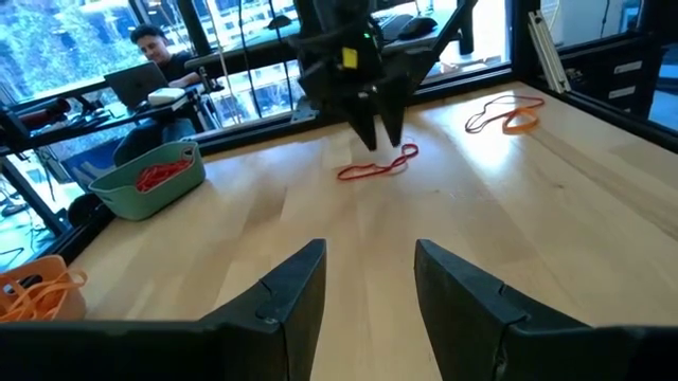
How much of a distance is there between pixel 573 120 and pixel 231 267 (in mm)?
454

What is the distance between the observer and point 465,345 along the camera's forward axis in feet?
0.239

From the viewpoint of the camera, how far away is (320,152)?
0.543 meters

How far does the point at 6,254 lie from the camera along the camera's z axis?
238.4cm

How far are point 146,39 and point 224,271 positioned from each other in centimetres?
216.2

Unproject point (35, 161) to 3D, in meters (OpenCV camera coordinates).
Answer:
(-2.489, -0.266, 2.755)

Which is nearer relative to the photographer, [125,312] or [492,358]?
[492,358]

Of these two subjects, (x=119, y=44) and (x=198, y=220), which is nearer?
(x=198, y=220)

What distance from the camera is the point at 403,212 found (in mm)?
358

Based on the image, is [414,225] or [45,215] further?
[45,215]

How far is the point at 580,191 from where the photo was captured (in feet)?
1.050

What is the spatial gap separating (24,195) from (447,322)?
3.105 m

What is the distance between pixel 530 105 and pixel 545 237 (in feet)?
0.997

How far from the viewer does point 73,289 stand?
0.319 meters

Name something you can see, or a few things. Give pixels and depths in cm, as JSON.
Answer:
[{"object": "person", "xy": [154, 48], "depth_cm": 199.6}]

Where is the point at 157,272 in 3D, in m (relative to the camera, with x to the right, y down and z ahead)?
(-0.201, 0.085, 0.370)

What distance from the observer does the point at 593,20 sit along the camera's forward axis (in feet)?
9.181

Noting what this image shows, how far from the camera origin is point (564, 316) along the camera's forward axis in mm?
62
